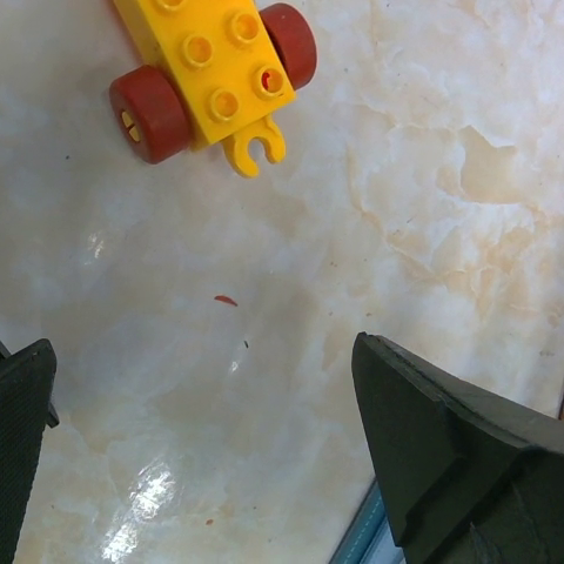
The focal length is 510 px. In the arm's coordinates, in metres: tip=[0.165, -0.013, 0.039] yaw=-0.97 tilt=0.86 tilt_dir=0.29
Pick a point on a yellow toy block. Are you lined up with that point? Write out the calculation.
Yellow toy block: pixel (209, 60)
Spot straight below the gripper: (181, 332)
Error right in the image ≈ -0.002 m
Error up in the image ≈ 0.082 m
Image right, in the arm's axes = (cos(yaw), sin(yaw)) = (cos(-0.97), sin(-0.97)) = (0.565, -0.825)
Image up, in the arm's axes = (-sin(yaw), cos(yaw)) = (0.825, 0.565)
Move = error right × image right + error up × image up = -0.002 × (0.565, -0.825) + 0.082 × (0.825, 0.565) = (0.067, 0.048) m
New position = tip + move = (0.165, -0.013) + (0.067, 0.048) = (0.232, 0.035) m
Distance to move = √(0.067² + 0.048²) = 0.082 m
Lined up (within 0.02 m)? 0.082 ≥ 0.02, so no
